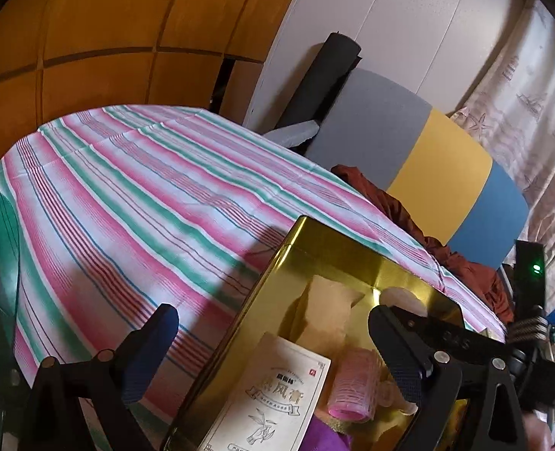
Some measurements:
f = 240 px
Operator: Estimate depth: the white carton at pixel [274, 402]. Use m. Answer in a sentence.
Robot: The camera is 0.110 meters from the white carton at pixel [274, 402].
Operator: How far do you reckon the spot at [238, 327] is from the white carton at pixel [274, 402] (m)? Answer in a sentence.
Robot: The distance is about 0.059 meters.
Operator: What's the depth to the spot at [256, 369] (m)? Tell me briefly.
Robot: Around 0.124 meters.
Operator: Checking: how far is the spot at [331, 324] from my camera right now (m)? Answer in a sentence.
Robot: The camera is 0.170 meters from the spot at [331, 324].
